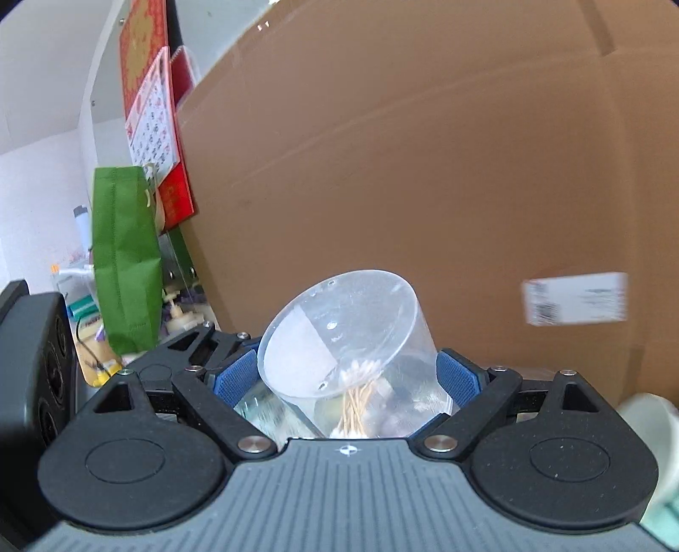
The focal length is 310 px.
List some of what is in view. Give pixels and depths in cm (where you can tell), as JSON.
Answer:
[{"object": "white label", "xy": [575, 303], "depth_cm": 19.0}, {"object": "green bag", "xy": [123, 259], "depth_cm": 47.4}, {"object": "clear plastic cup", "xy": [339, 339]}, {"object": "red calendar", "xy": [152, 110], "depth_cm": 45.5}, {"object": "big cardboard box", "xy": [424, 170], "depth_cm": 22.5}]

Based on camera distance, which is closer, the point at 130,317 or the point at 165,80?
the point at 165,80

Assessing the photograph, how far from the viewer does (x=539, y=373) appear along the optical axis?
0.217 meters

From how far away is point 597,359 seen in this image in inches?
7.50

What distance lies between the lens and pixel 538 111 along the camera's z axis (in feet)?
0.512

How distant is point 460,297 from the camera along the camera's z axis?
251 millimetres

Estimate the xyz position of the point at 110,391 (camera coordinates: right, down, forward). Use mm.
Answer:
(-68, 33, 67)

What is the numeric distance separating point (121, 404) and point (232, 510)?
5.5cm

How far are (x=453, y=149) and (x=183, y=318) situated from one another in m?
0.654

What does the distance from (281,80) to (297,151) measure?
0.078 m

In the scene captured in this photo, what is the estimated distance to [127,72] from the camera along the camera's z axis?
0.533 m

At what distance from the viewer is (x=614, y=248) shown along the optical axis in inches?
6.23

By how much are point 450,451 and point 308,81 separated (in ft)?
0.968

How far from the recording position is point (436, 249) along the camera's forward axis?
0.247 metres

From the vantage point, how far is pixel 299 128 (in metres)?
0.280

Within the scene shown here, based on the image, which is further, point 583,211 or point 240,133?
point 240,133

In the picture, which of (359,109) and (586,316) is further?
(359,109)

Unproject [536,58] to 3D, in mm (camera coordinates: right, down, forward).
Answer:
(119, -137, 139)
